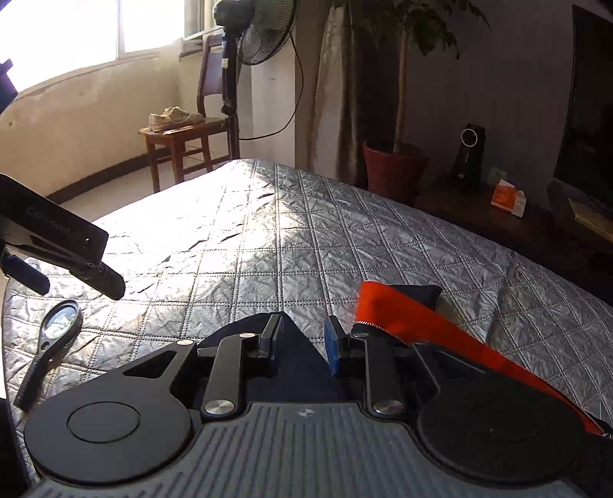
Q1. How far away does the tissue pack at (509, 199) sit from the point where this was shot? Answer in a sentence.
A1. It's 793 millimetres away.

Q2. Give an estimate of the distance between the standing fan at (264, 34) and the tissue pack at (509, 199). Tell me briefly.
A2. approx 1056 millimetres

Q3. Is the wooden chair at (179, 141) in excess of 600 millimetres from the lens? Write 1 for yes and 0 for no.
A3. 1

Q4. Which is at less depth: the potted plant at (394, 168) or the silver quilted table cover at (267, 229)? Answer in a sentence.
A4. The silver quilted table cover is the nearer one.

